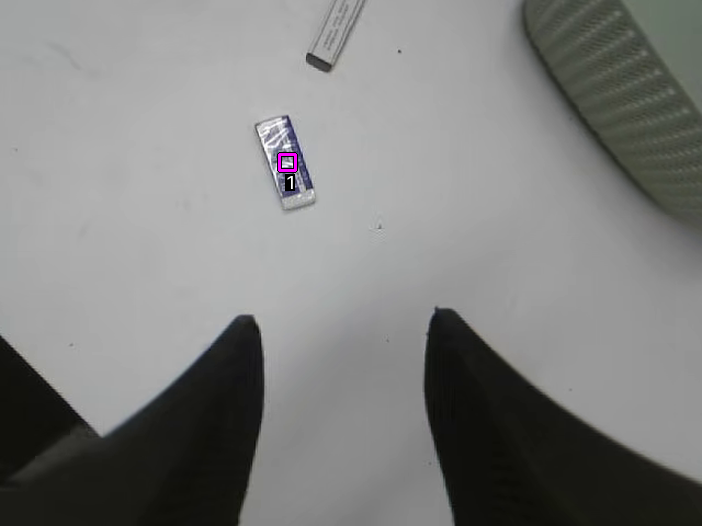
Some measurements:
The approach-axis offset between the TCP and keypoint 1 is 7.3 inches.
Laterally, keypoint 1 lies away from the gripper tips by 1.2 inches to the left.
